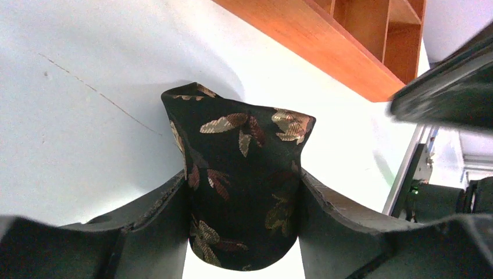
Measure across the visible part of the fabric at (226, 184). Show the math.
Physical size ≈ 7.0 cm
Edge pixels: (214, 264), (239, 102)
Size in pixels = √((239 - 214)² + (264 - 102)²) = 164 px
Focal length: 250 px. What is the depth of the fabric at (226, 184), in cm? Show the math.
Distance = focal length · physical size / size in pixels = 250 · 7.0 / 164 = 10.7 cm
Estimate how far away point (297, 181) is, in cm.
11.3
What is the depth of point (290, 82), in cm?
21.9
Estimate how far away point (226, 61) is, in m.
0.18
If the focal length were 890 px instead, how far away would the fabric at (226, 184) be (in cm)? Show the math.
Distance = focal length · physical size / size in pixels = 890 · 7.0 / 164 = 38.0 cm
